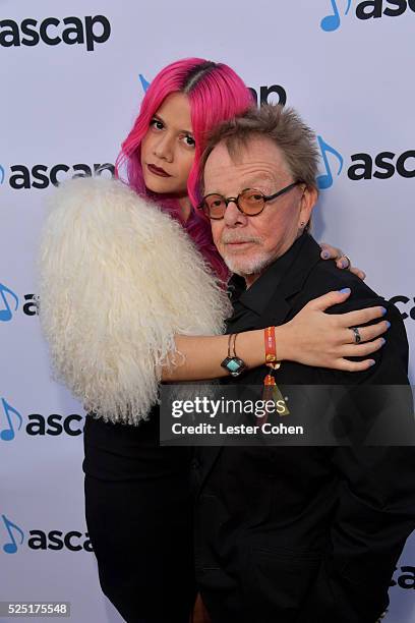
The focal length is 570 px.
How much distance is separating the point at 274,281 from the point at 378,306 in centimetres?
23

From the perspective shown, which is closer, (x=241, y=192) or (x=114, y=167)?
(x=241, y=192)

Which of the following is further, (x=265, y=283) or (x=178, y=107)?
(x=178, y=107)

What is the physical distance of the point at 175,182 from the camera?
148 cm

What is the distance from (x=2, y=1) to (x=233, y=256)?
1.28 m

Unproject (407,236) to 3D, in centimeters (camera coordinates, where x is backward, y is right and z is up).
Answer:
(-180, 63, 24)

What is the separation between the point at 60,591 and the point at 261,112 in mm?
2006

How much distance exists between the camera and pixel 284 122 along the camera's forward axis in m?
1.26

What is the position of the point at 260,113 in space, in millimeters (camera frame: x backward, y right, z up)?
(-1279, 119, 442)

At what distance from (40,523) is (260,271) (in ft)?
5.09

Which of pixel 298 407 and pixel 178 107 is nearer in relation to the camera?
pixel 298 407

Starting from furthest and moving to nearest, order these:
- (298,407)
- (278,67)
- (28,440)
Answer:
(28,440) > (278,67) > (298,407)

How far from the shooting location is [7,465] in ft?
7.26

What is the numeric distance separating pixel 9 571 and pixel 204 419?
1.53 metres

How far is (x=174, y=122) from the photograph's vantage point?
4.83 feet

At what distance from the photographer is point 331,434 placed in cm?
111

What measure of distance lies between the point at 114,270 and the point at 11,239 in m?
0.96

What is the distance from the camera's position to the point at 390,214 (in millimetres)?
1800

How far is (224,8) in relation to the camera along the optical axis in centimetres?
174

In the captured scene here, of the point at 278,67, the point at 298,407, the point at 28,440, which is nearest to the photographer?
the point at 298,407

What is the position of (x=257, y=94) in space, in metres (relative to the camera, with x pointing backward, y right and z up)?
(-1.79, 0.16, 0.68)

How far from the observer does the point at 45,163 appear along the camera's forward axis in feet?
6.39

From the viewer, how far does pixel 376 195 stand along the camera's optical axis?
70.9 inches
